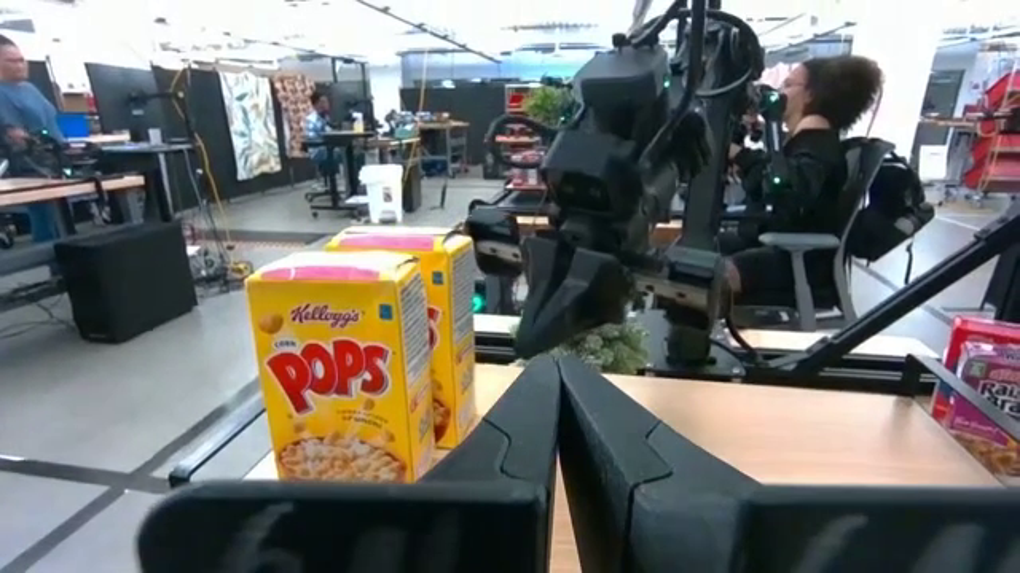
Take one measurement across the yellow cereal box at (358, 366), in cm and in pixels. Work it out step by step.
True size ≈ 7.9 cm
Opposite edges: (261, 371), (428, 364)
Size in the image = √((428 - 261)² + (371 - 364)²) = 167 px
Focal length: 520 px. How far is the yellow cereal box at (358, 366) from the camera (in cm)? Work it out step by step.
Depth = focal length × true size / size in the image = 520 × 7.9 / 167 = 24.6 cm
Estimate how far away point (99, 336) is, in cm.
283.2
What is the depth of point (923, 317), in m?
2.854
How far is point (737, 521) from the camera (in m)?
0.038
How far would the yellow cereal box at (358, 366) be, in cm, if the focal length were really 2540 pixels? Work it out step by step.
Depth = focal length × true size / size in the image = 2540 × 7.9 / 167 = 120.2 cm
